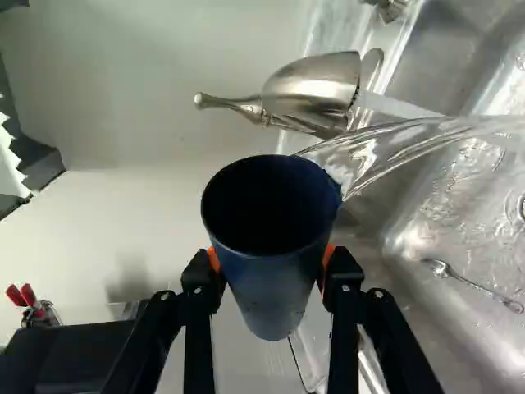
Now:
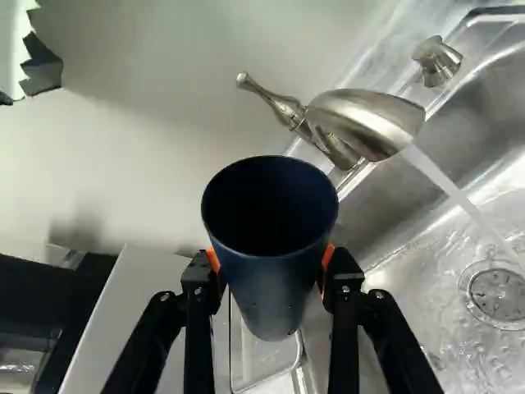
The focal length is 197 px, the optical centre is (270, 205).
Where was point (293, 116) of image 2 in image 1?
[262, 112]
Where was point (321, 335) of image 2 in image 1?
hidden
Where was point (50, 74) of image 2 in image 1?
[51, 164]
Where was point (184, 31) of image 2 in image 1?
[141, 80]
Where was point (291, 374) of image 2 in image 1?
hidden
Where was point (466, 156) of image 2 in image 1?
[462, 74]
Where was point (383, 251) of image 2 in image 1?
[413, 207]
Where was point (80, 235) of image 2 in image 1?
[132, 286]
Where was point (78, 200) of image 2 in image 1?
[118, 258]
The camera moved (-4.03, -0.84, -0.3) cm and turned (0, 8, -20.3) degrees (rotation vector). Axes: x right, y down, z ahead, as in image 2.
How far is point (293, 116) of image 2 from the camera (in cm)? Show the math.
Same point in image 1: (262, 112)
Lens distortion: small
Corrected for the turn = (262, 112) rotated by (0, -8, 20.3) degrees = (268, 110)
Parallax in x = 268 - 293 = -25 px
Pixels from centre = 268 - 270 = -2 px
Depth = (focal length * move right - pixels from centre * move ahead) / parallax = (197 * (-4.03) - (-2) * (-0.3)) / (-25) = (-793.91 - 0.6) / (-25) = -794.51 / (-25) = 31.8 cm
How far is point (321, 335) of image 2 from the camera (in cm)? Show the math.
Same point in image 1: hidden, so can't triangulate
Depth: about 37.0 cm
